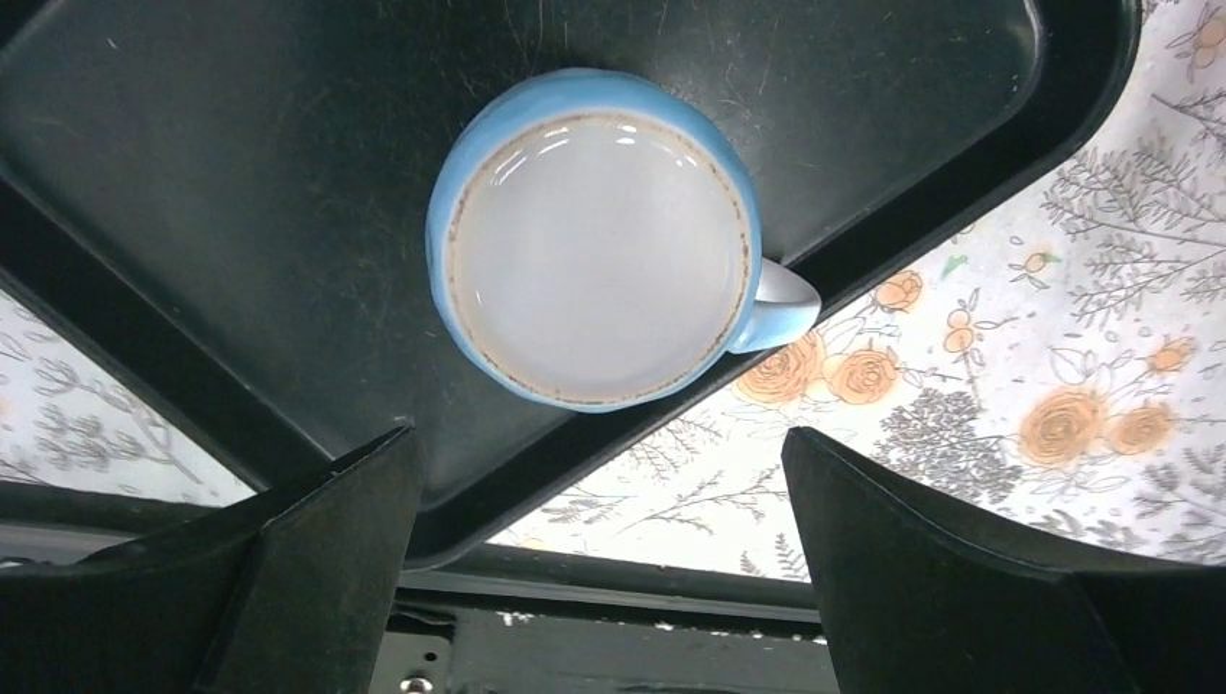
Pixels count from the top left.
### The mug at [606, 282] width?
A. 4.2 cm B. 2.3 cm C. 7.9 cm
C

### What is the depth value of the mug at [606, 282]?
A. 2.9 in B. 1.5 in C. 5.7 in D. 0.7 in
C

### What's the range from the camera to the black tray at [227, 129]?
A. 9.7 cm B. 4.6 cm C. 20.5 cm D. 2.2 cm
C

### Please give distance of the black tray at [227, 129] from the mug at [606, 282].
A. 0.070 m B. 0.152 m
B

